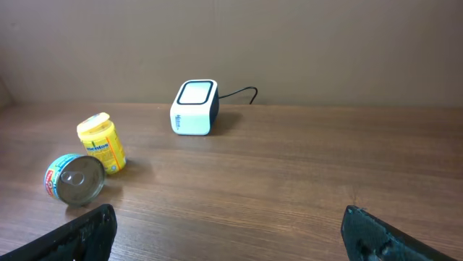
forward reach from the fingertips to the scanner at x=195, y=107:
16in
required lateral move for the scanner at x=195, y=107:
left
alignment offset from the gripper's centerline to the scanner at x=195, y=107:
left: 3in, down: 4in
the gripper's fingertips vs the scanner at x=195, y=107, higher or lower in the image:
lower
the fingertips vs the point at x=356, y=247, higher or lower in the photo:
higher
